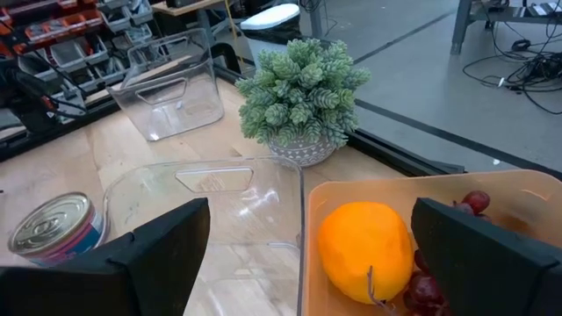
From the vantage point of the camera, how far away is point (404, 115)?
71.38 inches

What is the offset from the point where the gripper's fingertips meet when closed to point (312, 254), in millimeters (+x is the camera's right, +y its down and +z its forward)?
(12, 54, 108)

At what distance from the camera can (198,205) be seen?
3.78 inches

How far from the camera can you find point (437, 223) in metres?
0.089

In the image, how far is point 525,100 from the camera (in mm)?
1684

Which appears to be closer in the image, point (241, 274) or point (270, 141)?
point (241, 274)

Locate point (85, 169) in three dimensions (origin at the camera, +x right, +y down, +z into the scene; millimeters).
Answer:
(-330, 15, 472)

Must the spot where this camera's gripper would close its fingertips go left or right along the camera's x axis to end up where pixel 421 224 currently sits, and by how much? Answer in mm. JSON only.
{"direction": "right", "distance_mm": 38}

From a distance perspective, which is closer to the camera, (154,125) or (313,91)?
(313,91)

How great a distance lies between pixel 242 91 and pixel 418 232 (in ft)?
0.897

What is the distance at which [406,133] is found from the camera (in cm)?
167.4

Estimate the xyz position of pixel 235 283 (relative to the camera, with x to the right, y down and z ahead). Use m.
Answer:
(-0.045, 0.118, 0.270)

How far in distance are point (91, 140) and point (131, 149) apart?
123 mm

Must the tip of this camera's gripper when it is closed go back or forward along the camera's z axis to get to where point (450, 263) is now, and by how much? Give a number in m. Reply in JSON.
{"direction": "back", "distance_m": 0.025}

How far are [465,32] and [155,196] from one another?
2.873m

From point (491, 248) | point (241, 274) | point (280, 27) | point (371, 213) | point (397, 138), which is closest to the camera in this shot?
point (491, 248)

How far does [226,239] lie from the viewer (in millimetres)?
312

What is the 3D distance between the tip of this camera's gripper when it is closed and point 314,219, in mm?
136

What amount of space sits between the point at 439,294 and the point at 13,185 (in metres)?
0.634

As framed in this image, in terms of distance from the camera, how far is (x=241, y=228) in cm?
31.9

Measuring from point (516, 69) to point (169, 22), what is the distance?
8.564 ft

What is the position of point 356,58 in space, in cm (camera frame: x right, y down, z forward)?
(67.1, -93.3, 258.0)

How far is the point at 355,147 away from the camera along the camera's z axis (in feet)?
1.240

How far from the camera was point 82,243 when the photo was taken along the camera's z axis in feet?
1.044

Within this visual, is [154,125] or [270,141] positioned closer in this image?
[270,141]

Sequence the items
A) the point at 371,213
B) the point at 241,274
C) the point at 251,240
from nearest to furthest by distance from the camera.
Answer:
the point at 371,213, the point at 241,274, the point at 251,240

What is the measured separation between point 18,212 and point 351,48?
281.7 cm
